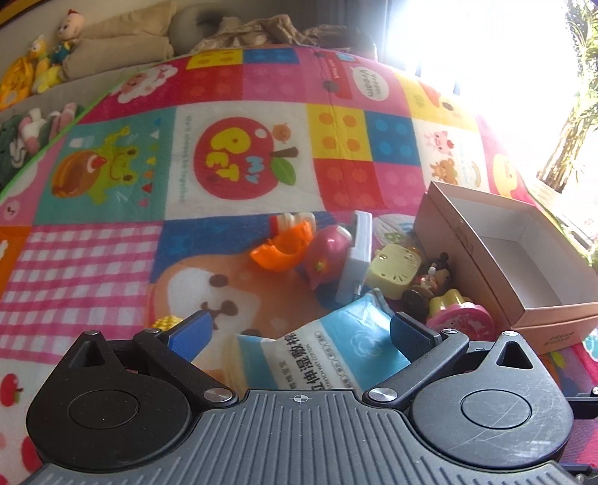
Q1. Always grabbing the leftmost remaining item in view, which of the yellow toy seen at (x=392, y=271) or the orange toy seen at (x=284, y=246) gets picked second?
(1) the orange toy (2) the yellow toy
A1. 2

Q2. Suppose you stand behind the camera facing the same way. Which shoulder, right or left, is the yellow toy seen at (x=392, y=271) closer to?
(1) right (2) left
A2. 1

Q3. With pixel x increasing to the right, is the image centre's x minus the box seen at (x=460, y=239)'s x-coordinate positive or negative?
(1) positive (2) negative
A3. 2

